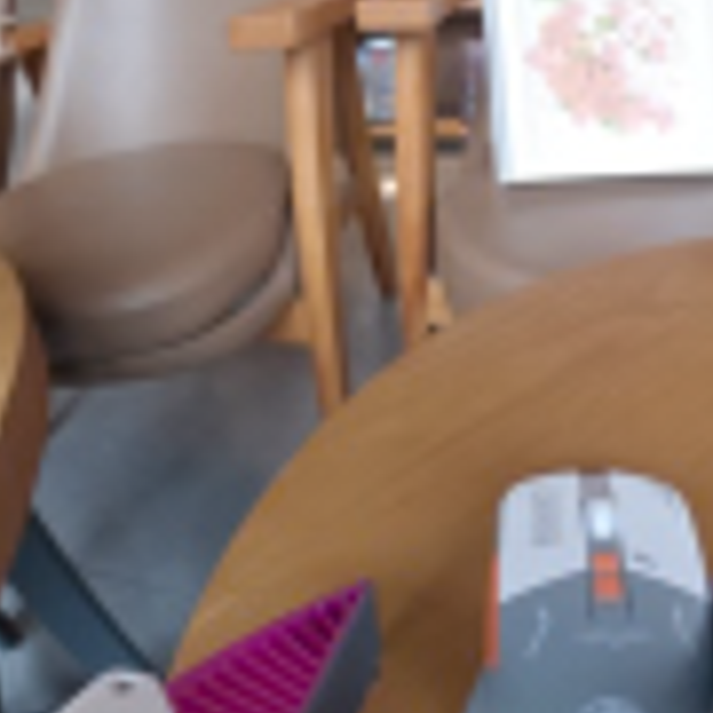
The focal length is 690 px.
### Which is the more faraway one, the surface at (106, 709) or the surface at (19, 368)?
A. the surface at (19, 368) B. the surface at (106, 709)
A. the surface at (19, 368)

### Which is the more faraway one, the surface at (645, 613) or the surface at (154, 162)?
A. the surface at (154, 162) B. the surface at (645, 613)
A. the surface at (154, 162)

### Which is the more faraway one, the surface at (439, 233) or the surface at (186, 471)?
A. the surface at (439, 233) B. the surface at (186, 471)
B. the surface at (186, 471)

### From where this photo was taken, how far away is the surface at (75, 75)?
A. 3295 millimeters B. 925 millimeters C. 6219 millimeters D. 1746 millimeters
B. 925 millimeters

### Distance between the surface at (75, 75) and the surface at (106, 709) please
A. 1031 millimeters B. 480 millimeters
A. 1031 millimeters

